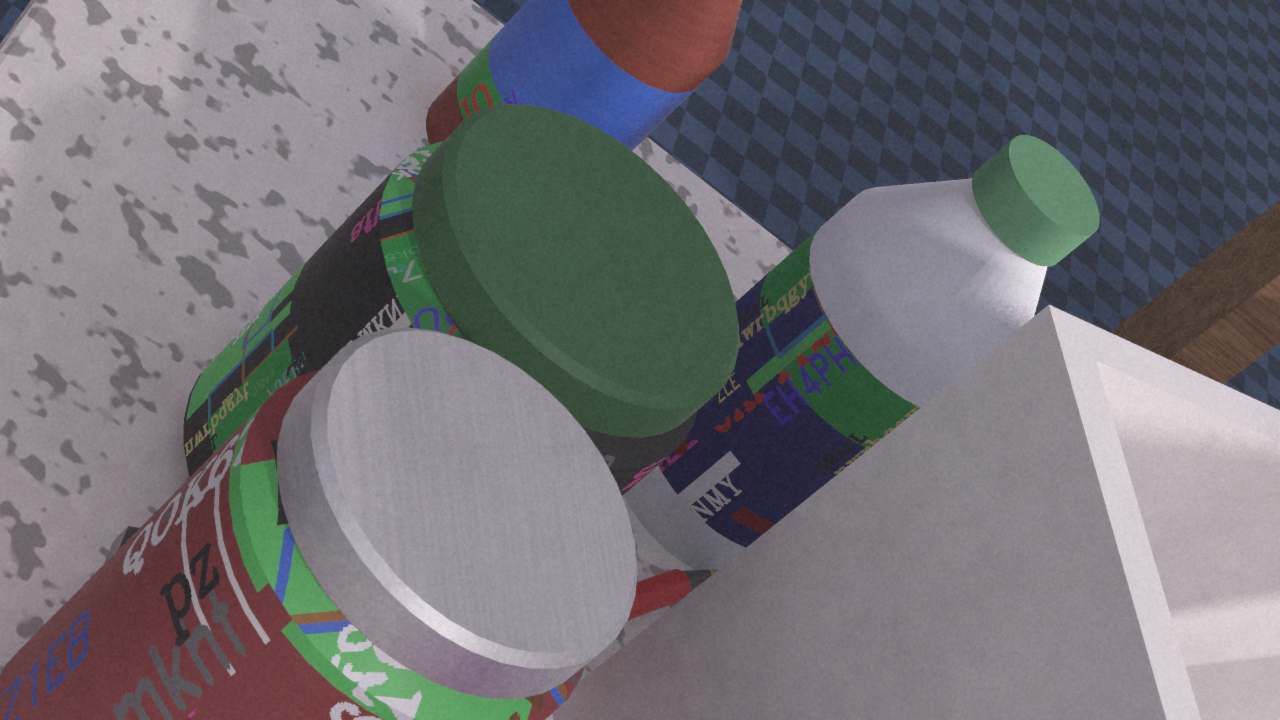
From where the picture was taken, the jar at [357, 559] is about 0.46 metres away.
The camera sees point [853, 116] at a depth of 2.85 metres.
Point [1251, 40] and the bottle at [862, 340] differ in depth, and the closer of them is the bottle at [862, 340].
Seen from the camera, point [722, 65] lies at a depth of 2.74 metres.
